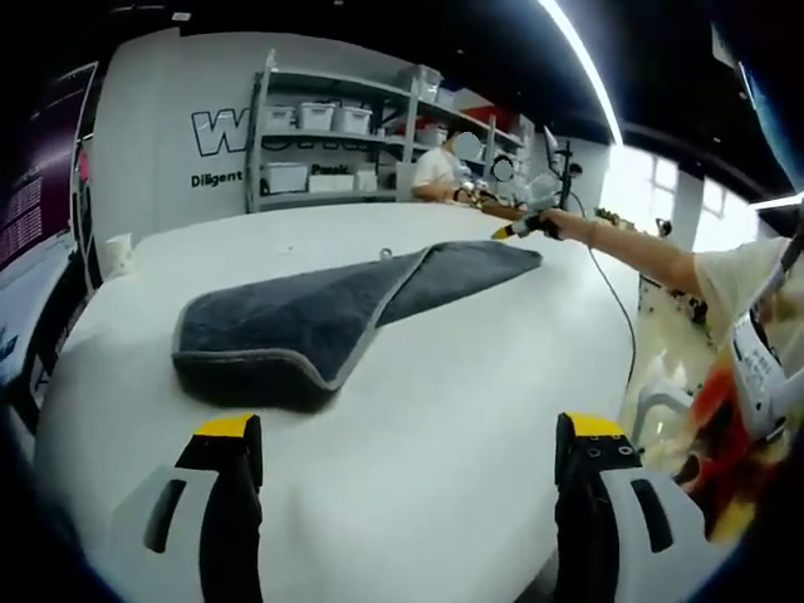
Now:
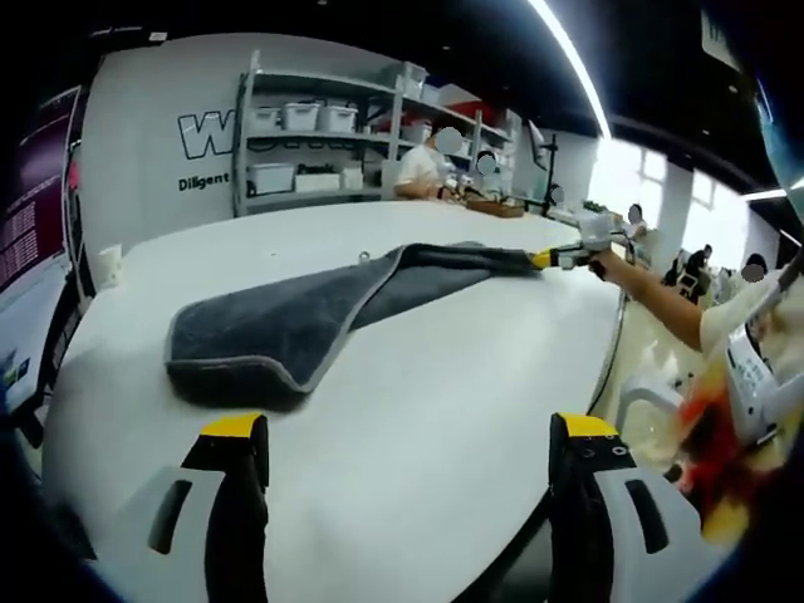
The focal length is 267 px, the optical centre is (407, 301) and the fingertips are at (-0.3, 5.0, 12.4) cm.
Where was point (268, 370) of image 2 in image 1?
[291, 364]
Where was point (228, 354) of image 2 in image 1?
[244, 347]
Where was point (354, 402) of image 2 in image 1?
[387, 402]
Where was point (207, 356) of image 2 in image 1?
[221, 348]
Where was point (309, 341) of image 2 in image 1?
[332, 336]
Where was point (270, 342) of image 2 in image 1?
[291, 336]
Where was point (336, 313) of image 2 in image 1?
[364, 307]
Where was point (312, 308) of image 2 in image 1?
[336, 302]
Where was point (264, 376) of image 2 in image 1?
[286, 371]
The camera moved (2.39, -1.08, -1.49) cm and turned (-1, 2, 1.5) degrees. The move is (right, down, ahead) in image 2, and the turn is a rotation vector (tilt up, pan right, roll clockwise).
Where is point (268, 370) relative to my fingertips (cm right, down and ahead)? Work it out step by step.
Same point in image 1: (291, 364)
Lens distortion: too large to triangulate
Depth by eye ≈ 19.7 cm
Right of the camera ≈ -11.7 cm
Down from the camera ≈ 5.8 cm
Offset = (right, down, depth) - fingertips = (-11.7, 5.8, 19.7) - (-0.3, 5.0, 12.4) = (-11.4, 0.8, 7.3) cm
Would closing now pinch that exact spot? no
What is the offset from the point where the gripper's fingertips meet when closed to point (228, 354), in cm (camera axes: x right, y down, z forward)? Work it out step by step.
Same point in image 1: (244, 347)
Lens distortion: too large to triangulate
Depth by eye ≈ 22.8 cm
Right of the camera ≈ -18.6 cm
Down from the camera ≈ 5.5 cm
Offset = (right, down, depth) - fingertips = (-18.6, 5.5, 22.8) - (-0.3, 5.0, 12.4) = (-18.3, 0.5, 10.4) cm
Would closing now pinch that exact spot? no
